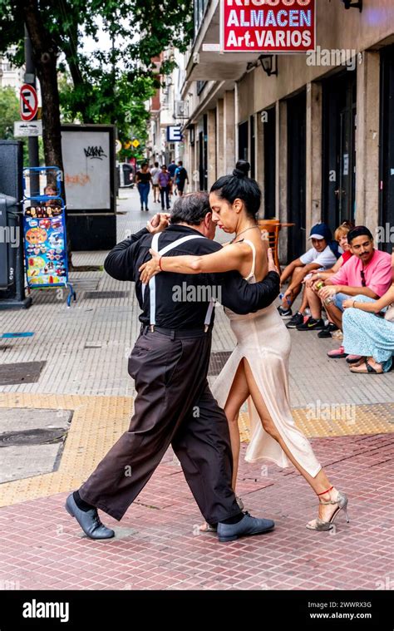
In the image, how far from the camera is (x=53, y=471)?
6355 mm

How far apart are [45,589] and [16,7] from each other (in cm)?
1544

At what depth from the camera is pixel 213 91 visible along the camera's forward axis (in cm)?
2916

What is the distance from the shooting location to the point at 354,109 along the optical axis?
1188cm

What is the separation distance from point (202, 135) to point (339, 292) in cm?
3427

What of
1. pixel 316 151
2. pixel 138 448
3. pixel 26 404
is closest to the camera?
pixel 138 448

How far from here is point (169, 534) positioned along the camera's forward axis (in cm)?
509

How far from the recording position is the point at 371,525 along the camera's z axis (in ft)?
16.8

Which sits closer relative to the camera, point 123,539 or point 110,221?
point 123,539

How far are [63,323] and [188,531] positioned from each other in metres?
7.24

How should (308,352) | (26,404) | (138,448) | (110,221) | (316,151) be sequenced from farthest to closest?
1. (110,221)
2. (316,151)
3. (308,352)
4. (26,404)
5. (138,448)

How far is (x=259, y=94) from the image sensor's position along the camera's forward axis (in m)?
19.7

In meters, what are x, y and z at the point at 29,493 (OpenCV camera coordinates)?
(-1.00, 1.06, 5.90)

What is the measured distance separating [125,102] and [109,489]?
63.3 ft

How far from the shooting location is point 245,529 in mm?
4965

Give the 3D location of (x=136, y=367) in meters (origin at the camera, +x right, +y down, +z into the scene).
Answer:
(-0.30, 0.26, 4.84)

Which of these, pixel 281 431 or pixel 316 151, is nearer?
pixel 281 431

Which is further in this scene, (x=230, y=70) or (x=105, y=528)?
(x=230, y=70)

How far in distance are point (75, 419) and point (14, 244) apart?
5.68 m

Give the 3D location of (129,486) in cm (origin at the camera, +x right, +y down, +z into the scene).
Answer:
(-34, 85, 490)

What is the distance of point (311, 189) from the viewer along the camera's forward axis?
545 inches

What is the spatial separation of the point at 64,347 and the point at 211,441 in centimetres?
578

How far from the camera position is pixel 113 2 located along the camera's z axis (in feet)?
56.1
